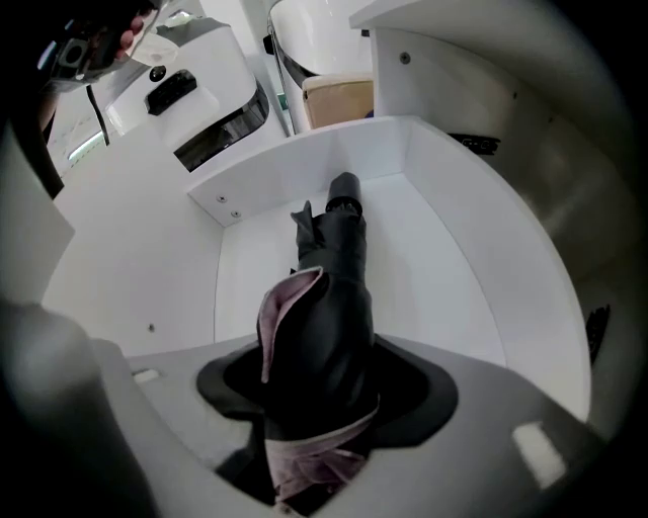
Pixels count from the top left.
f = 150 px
Prompt: Estimate how far from the lens point (x=345, y=243) is. I need it in centimetres.
Response: 11.2 cm.

Prompt: 8 cm — is point (x=323, y=191) closer than that to the camera?
Response: No.

Prompt: What depth would a depth sensor at the camera report for the open white drawer at (x=446, y=264)? I need it in centimetres.
Response: 12.4 cm.

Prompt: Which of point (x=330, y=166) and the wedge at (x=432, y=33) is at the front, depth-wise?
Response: Not in view.

